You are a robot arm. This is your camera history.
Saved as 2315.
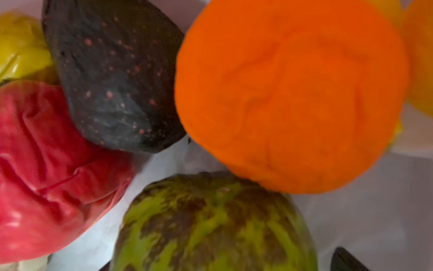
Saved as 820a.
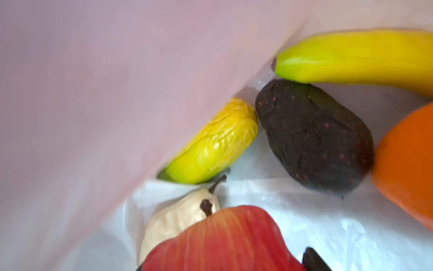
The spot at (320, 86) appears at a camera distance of 16.5 centimeters.
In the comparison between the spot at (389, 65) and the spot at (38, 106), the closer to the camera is the spot at (389, 65).
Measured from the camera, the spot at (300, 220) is 16.1 centimeters away.
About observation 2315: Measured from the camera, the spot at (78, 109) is 8.1 centimeters away.
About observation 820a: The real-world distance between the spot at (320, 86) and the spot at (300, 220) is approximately 10.5 centimeters.
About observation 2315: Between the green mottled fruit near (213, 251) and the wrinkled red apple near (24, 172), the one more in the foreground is the green mottled fruit.
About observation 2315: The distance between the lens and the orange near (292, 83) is 5.5 centimeters.
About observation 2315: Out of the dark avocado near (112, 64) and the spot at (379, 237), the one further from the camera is the spot at (379, 237).
